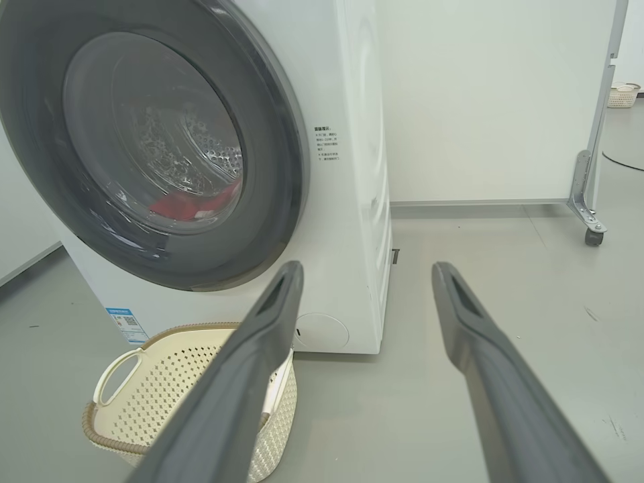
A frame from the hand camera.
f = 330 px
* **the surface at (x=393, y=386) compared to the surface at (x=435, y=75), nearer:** the surface at (x=393, y=386)
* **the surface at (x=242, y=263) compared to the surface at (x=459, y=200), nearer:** the surface at (x=242, y=263)
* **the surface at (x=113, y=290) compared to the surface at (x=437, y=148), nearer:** the surface at (x=113, y=290)
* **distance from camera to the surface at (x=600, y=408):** 47.1 cm
